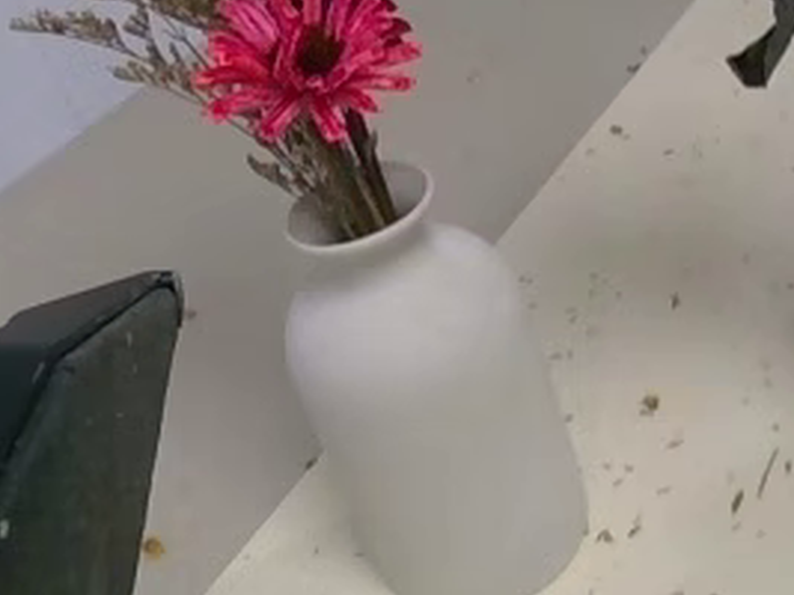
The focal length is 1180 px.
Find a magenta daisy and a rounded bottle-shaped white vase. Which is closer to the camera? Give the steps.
Magenta daisy: pixel (304, 49), depth ≈ 29.6 cm
Rounded bottle-shaped white vase: pixel (417, 367), depth ≈ 33.0 cm
Comparison: 29.6 < 33.0
Closer to the camera: magenta daisy
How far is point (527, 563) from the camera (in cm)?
37.4
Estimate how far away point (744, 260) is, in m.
0.490
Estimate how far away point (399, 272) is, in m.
0.332
